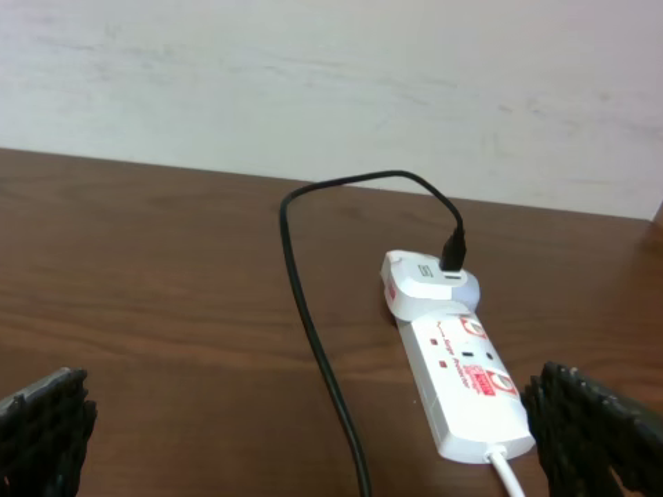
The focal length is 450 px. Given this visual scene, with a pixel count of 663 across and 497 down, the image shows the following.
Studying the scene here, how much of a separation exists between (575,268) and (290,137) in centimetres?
36.9

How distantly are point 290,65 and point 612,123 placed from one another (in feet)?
1.40

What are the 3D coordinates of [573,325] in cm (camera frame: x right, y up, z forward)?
(22.1, -7.0, 42.6)

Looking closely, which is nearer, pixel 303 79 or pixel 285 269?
pixel 285 269

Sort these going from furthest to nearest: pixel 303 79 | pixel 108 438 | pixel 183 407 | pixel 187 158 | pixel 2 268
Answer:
pixel 187 158 → pixel 303 79 → pixel 2 268 → pixel 183 407 → pixel 108 438

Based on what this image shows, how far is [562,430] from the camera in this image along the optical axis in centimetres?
8.6

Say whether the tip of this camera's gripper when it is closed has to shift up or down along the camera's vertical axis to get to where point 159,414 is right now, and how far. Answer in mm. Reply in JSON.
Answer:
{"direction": "down", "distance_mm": 69}

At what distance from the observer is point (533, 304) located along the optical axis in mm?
445

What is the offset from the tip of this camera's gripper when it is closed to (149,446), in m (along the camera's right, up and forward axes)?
(-0.098, -0.081, 0.158)

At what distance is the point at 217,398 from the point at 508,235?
415mm

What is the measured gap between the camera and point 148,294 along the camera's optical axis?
14.39 inches

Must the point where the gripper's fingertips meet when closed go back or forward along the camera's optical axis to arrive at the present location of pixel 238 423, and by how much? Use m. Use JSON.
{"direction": "forward", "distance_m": 0.181}

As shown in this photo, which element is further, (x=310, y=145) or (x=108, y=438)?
(x=310, y=145)

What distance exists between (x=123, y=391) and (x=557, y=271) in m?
0.44

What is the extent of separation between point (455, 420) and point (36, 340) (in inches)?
11.50

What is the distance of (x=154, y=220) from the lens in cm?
47.1

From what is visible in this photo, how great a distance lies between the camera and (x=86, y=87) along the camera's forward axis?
1.738 ft

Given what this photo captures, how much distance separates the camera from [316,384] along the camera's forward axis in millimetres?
312

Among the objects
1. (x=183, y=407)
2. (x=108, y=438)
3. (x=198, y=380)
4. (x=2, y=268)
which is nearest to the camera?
(x=108, y=438)

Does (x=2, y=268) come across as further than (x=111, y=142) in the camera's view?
No

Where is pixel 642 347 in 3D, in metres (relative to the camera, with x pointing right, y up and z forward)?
(0.273, -0.087, 0.414)

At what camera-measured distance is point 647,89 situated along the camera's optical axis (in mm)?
587

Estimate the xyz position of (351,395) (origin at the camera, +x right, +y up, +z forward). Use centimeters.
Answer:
(1.3, -10.0, 30.8)

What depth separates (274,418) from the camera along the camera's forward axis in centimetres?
28.2

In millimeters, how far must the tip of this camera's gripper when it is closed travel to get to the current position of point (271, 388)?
218

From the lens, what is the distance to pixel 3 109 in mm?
535

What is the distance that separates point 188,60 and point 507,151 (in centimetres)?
42.9
